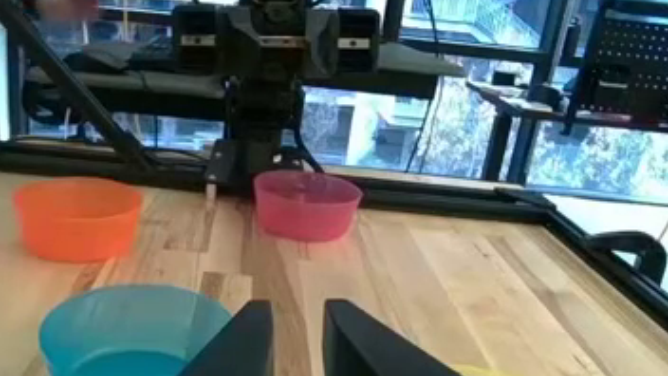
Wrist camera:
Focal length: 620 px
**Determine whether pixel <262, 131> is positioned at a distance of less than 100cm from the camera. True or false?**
true

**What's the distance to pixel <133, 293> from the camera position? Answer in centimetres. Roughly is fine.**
Maybe 40cm.

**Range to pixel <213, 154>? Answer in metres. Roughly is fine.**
Estimated at 0.81m.

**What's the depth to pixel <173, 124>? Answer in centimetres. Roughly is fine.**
It's 116cm away.

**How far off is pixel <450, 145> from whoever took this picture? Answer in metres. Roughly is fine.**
Around 3.60m.

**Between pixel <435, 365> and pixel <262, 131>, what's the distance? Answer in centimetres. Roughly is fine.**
They're about 70cm apart.

